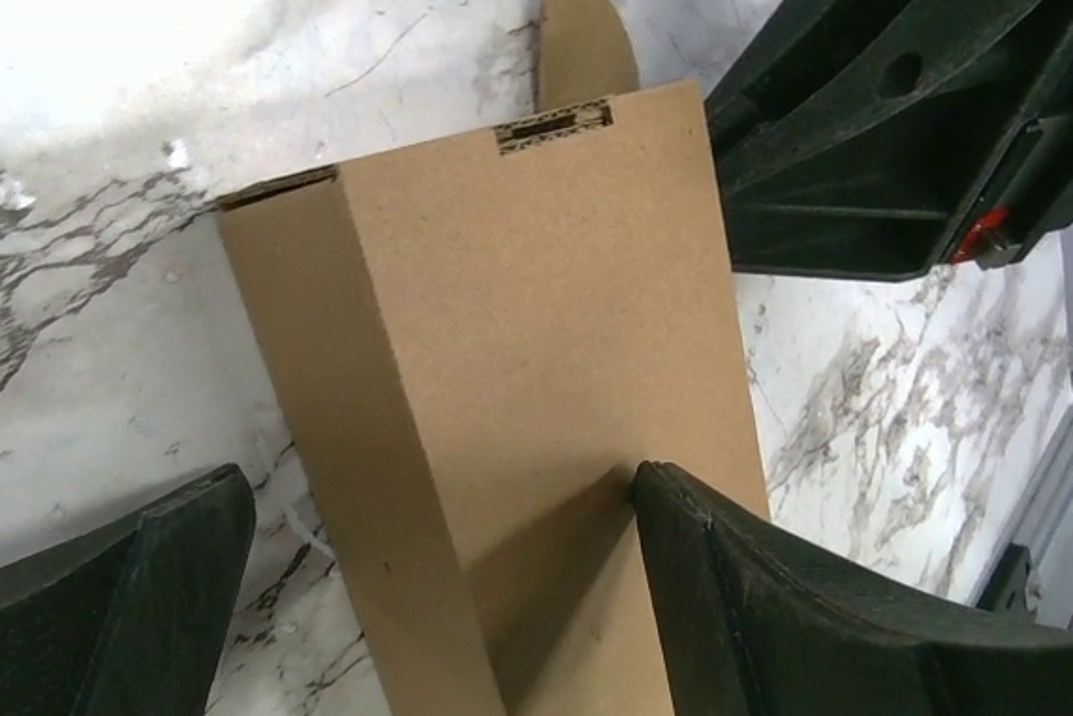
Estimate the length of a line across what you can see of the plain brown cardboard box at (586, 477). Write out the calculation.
Actual size ~ 10.2 cm
Endpoints: (333, 539), (754, 436)
Size in the image = sqrt((754 - 333)**2 + (539 - 436)**2) = 433 px
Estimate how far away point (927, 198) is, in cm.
17.5
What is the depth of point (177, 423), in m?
0.14
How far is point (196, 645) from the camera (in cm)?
11.9
